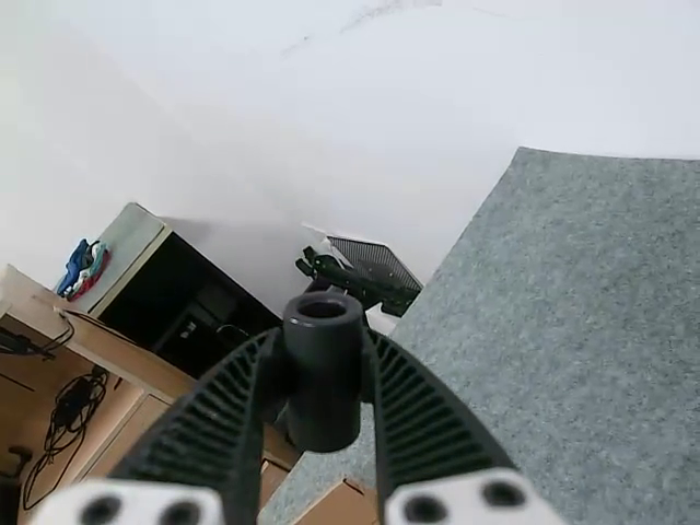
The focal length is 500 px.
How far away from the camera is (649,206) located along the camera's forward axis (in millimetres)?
441

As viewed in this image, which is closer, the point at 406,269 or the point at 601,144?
the point at 601,144

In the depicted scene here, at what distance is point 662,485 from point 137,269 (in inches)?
45.31

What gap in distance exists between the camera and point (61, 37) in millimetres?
1091

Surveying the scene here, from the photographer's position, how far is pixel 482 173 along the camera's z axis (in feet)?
2.09

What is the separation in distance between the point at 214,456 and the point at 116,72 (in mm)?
1281

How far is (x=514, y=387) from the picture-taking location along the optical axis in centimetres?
42.9

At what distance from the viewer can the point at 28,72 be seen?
110.0 centimetres

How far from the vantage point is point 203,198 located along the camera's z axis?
54.03 inches

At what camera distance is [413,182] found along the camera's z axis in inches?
29.69

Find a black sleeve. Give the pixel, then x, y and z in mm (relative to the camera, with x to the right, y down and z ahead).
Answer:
(323, 377), at (-5, 31, 125)

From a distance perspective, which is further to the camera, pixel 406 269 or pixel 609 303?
pixel 406 269

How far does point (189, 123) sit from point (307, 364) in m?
1.11

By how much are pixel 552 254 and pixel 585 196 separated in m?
0.07

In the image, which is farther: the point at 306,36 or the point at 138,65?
the point at 138,65

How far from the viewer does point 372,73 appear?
0.60 m

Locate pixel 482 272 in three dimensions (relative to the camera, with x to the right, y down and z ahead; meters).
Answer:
(0.147, 0.017, 0.519)

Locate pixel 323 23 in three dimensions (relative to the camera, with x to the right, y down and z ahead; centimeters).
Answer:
(-2.2, -27.1, 58.0)
